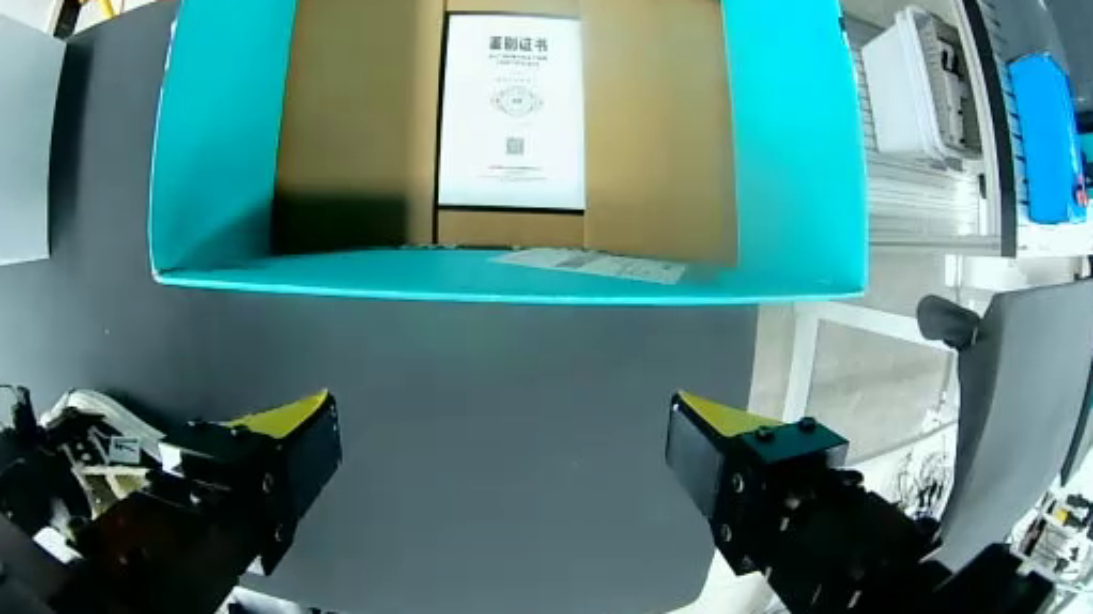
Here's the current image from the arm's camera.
Operator: Planning a pinch grasp on the white sheet: how wide is it? Tell me briefly.
Robot: About 11.2 centimetres across.
Operator: How far does the camera sit from the shoebox? Tell me briefly.
Robot: 25.6 centimetres, roughly.
